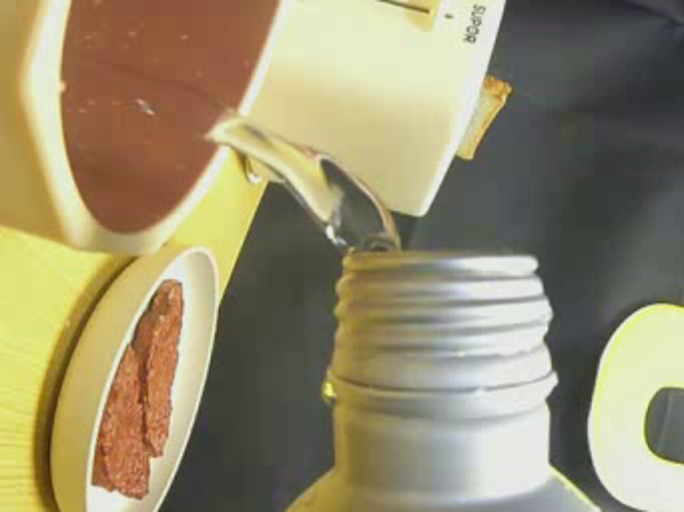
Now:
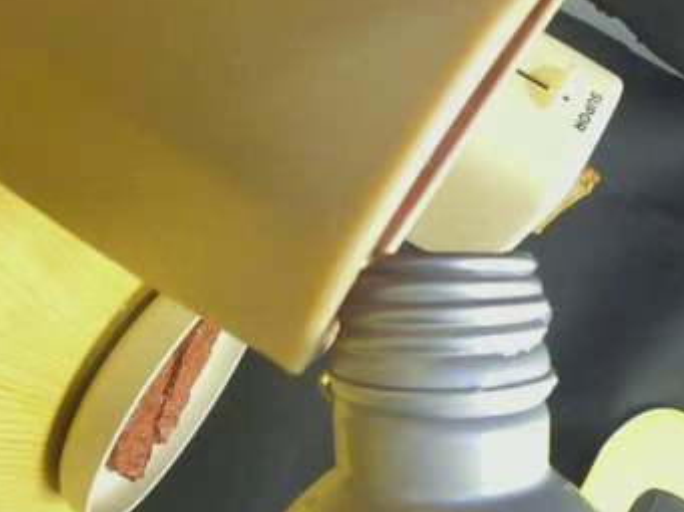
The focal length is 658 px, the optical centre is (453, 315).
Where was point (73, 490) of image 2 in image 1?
out of view
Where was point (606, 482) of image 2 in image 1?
[615, 390]
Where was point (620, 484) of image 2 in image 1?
[630, 389]
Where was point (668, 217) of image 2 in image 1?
[605, 120]
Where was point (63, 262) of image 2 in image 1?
out of view
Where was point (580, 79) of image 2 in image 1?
out of view
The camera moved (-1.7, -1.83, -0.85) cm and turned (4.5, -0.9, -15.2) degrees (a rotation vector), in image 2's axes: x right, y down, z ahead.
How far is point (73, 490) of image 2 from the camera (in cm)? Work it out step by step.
Same point in image 1: out of view, so can't triangulate
Depth ≈ 25.0 cm
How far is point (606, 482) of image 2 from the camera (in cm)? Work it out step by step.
Same point in image 1: (615, 390)
Lens distortion: too large to triangulate
Depth ≈ 73.9 cm
